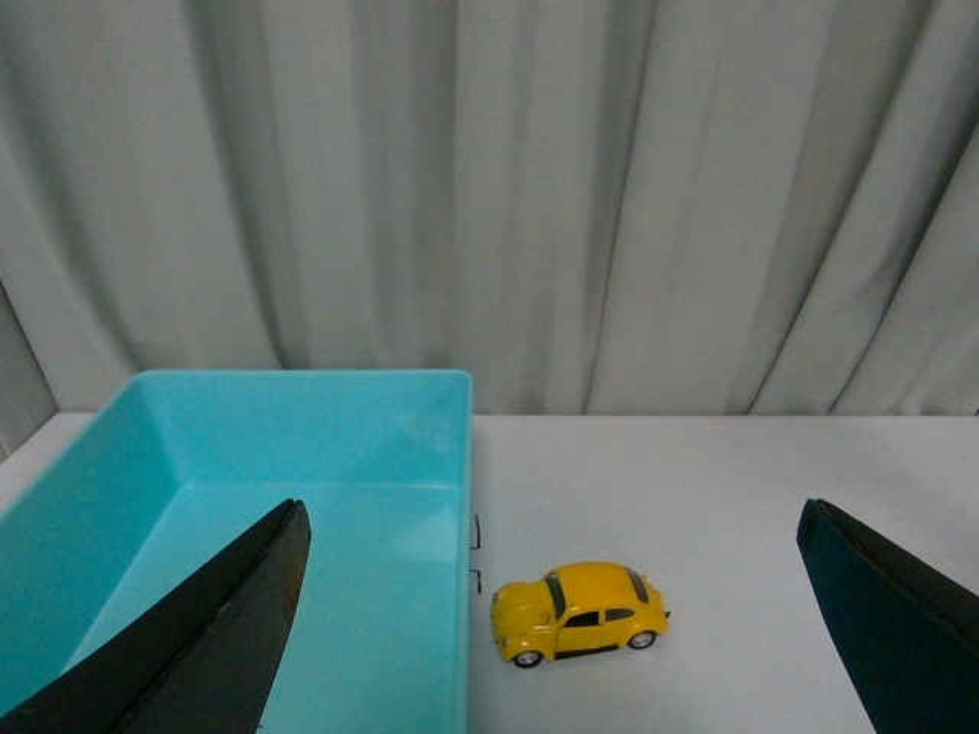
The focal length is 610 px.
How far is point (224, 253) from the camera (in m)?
0.465
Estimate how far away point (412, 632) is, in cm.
36.9
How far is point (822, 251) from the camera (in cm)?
48.7
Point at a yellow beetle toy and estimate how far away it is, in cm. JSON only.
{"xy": [578, 612], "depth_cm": 34.3}
